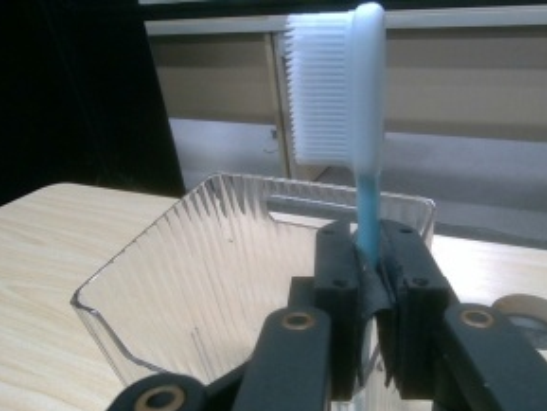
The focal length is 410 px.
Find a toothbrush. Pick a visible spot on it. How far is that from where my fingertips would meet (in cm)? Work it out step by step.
Where the fingertips would meet: pixel (359, 251), depth: about 11.2 cm
Toothbrush: pixel (334, 40), depth: about 8.0 cm
Forward = object depth - fingertip depth = 8.0 - 11.2 = -3.2 cm
Right of the fingertips: about -0.7 cm
Down from the fingertips: about -4.3 cm
Total distance = sqrt(forward^2 + right^2 + down^2) = sqrt((-3.2)^2 + (-0.7)^2 + (-4.3)^2) = 5.4 cm
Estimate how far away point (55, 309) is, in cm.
30.0
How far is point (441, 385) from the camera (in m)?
0.07
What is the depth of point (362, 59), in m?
0.08
